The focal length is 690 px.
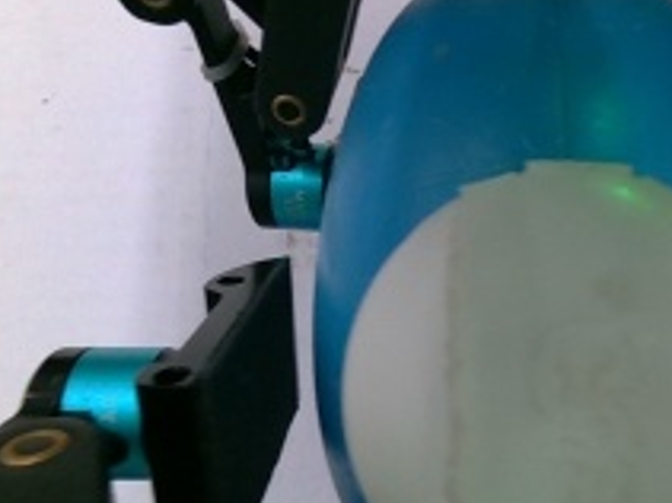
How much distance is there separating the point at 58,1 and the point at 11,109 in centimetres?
5.5

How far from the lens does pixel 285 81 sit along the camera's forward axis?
0.327 ft

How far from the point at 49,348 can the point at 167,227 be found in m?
0.078

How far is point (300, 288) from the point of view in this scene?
1.058ft

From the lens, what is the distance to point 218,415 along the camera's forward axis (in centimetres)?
7.8

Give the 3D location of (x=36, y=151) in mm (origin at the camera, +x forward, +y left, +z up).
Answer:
(347, 137, 46)

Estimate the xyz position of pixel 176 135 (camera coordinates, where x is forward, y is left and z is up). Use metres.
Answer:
(0.338, 0.072, 0.053)

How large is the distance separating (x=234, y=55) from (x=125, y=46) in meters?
0.261

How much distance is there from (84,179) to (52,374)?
275 millimetres

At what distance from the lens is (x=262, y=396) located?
93 mm

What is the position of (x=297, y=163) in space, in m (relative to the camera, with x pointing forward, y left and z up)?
(0.116, 0.006, 0.014)

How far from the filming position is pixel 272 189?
118 mm

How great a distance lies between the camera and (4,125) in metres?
0.351

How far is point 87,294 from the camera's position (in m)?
0.339

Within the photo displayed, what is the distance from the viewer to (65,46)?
0.349 meters

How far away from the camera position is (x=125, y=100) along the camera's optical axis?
34.3 cm

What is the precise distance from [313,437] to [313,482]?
2.0cm
